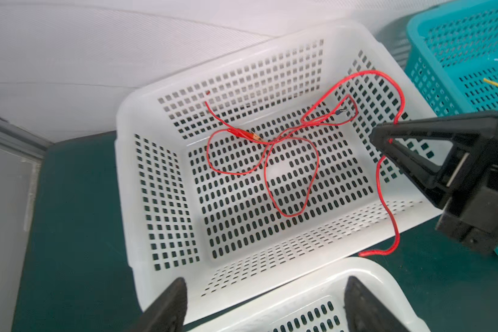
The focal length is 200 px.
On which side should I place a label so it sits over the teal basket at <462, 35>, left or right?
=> right
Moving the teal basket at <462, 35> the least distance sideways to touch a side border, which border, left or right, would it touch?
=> right
